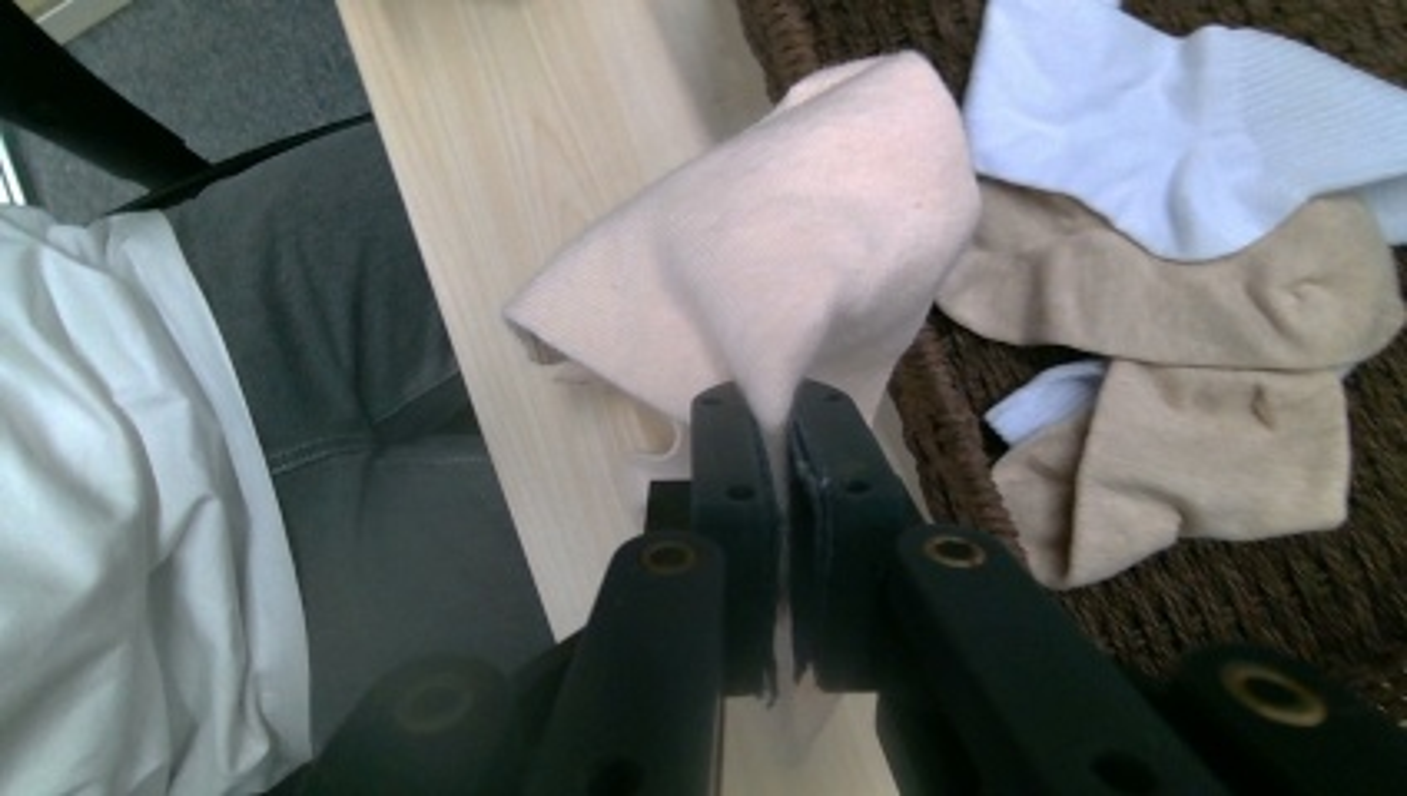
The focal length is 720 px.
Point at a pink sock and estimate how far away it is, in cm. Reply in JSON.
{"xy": [798, 233], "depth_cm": 12.9}
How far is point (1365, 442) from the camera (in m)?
0.271
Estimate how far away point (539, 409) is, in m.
0.319
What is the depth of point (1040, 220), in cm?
27.6
